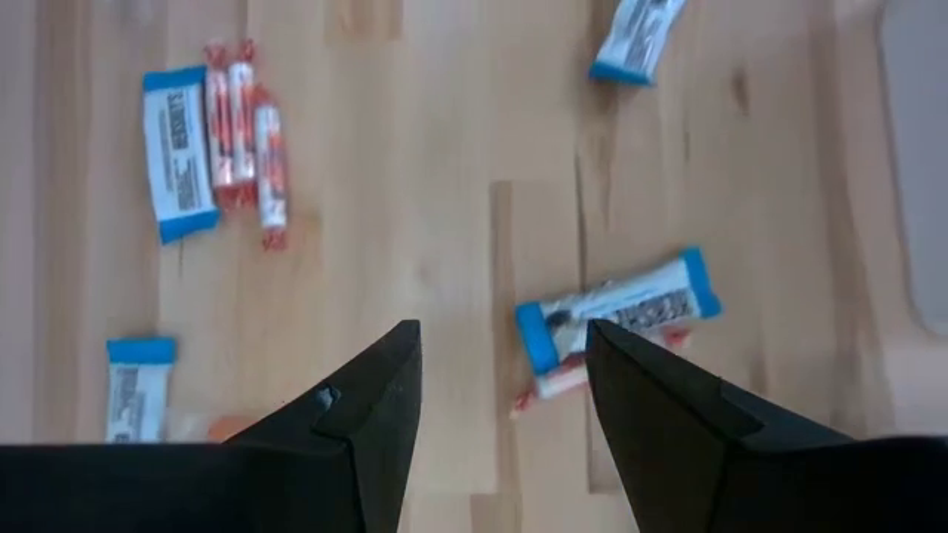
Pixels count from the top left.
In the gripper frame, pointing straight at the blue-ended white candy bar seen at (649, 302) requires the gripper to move down.
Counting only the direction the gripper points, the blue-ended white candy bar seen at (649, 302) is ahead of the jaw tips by 108 mm.
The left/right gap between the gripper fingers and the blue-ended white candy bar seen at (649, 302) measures 72 mm to the right.
